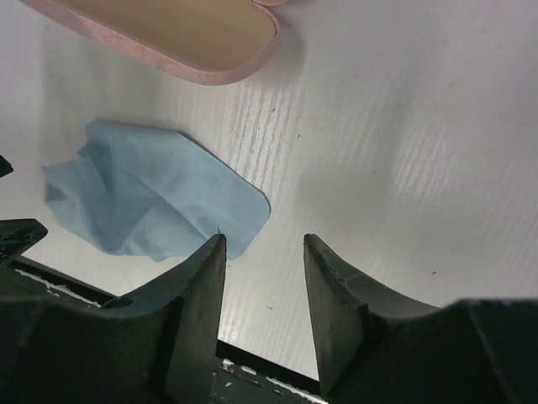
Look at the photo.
TCP to the light blue cloth seen at [145, 193] along tool axis	6.9 centimetres
side offset the pink case seen at [143, 31]	left: 5.5 centimetres
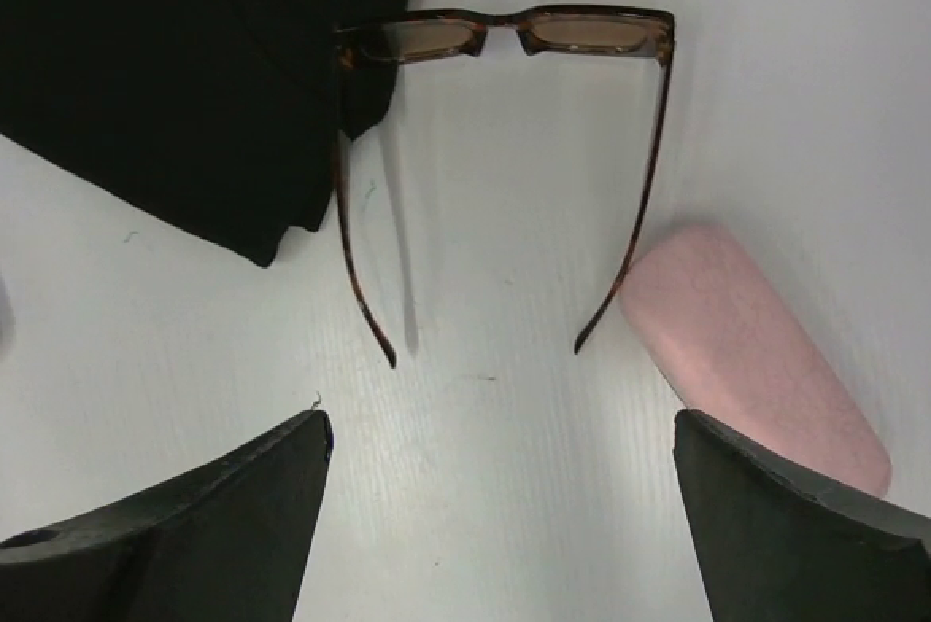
TCP to the pink case seen at [718, 330] along tool axis	9.5 centimetres
side offset the black cloth seen at [175, 86]	left: 15.7 centimetres
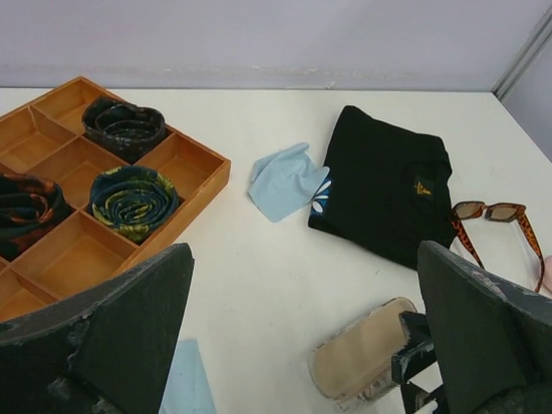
TCP to the blue cloth seen at [286, 179] along tool axis	31.9 centimetres
side offset the blue cloth seen at [286, 179]	left: 2.9 centimetres
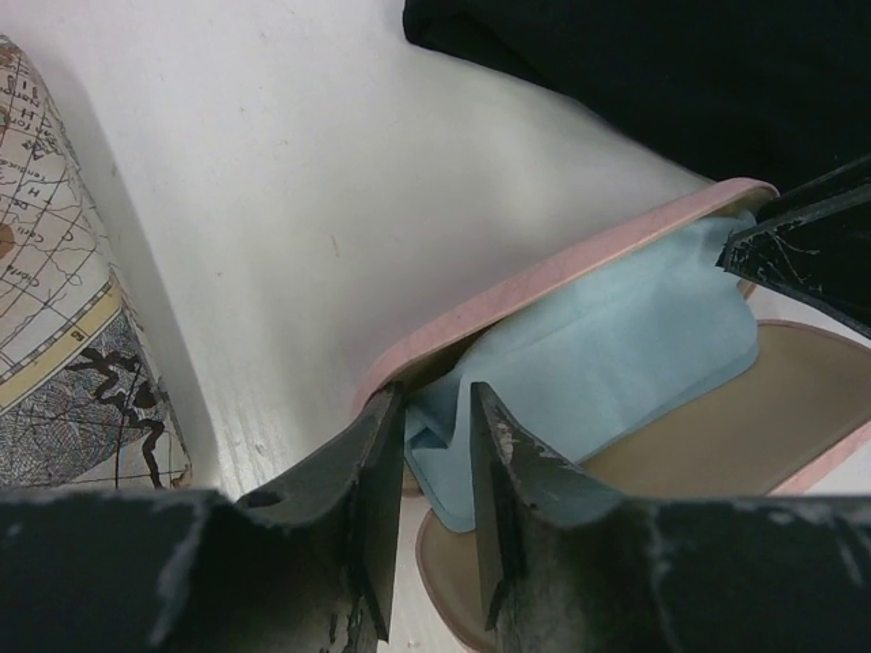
TCP to the black cloth seen at [736, 87] along tool axis	11.7 centimetres
side offset the black cloth seen at [736, 87]	right: 11.6 centimetres
